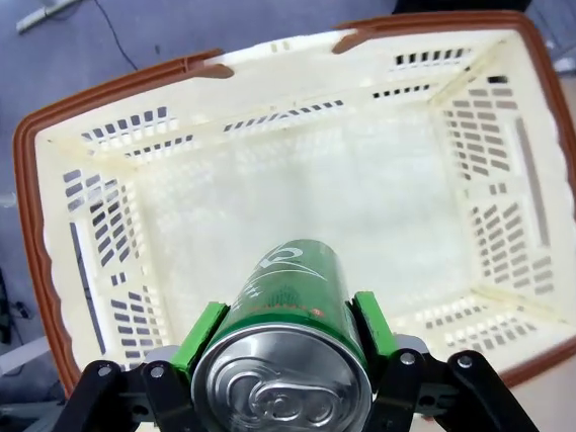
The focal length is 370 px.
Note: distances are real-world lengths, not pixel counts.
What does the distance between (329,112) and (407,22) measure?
0.174m

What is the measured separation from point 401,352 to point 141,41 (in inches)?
61.72

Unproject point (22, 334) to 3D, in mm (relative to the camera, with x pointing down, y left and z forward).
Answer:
(527, 1176, 1269)

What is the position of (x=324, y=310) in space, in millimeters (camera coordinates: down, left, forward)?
(29, -11, 111)

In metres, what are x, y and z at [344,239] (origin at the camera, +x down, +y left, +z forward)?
(0.026, -0.062, 0.400)

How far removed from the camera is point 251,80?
0.791ft

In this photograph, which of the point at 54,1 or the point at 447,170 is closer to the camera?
the point at 447,170

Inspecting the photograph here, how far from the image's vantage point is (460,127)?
35.1 centimetres

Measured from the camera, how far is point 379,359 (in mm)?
106

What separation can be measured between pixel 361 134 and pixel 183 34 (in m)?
1.221

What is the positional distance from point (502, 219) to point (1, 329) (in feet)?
6.092

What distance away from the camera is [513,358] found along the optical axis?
0.684 ft

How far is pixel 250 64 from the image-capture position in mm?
216

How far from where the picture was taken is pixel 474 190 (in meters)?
0.357

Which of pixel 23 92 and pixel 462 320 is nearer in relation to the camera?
pixel 462 320

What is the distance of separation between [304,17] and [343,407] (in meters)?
1.478

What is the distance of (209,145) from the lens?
39.0 centimetres

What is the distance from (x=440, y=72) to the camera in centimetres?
30.5

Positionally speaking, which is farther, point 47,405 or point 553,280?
point 47,405

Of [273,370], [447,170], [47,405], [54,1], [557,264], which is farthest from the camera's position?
[54,1]

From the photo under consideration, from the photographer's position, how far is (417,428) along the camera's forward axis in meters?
0.395

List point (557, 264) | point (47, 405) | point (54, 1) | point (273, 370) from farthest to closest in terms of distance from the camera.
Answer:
point (54, 1), point (47, 405), point (557, 264), point (273, 370)

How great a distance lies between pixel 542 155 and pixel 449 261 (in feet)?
0.640
